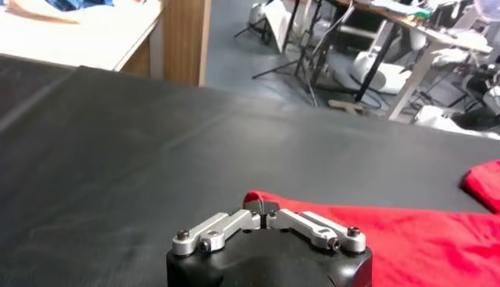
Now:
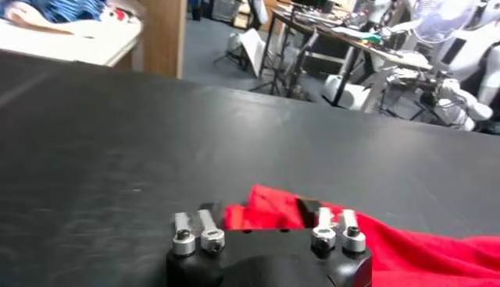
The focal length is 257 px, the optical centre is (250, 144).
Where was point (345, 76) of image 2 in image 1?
[380, 56]
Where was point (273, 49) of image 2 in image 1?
[299, 21]
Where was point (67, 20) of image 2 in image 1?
[74, 6]
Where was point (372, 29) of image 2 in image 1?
[415, 0]
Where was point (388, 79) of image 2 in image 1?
[432, 62]
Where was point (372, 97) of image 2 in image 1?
[411, 85]
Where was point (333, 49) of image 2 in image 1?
[366, 22]
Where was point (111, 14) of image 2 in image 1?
out of view
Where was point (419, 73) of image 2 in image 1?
[469, 54]
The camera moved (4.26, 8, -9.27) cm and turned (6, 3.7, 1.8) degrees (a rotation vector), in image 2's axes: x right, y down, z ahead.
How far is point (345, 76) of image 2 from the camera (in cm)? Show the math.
Match in image 1: (380, 56)
Lens distortion: small
Corrected for the turn = (380, 56) rotated by (-6, -3.7, -1.8) degrees = (354, 84)
Parallax in x = 354 - 345 = 9 px, too small to triangulate
Estimated depth ≈ 229.7 cm
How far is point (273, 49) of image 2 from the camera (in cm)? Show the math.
Match in image 1: (299, 21)
Lens distortion: small
Corrected for the turn = (299, 21) rotated by (-6, -3.7, -1.8) degrees = (277, 52)
Parallax in x = 277 - 273 = 4 px, too small to triangulate
Estimated depth ≈ 336.4 cm
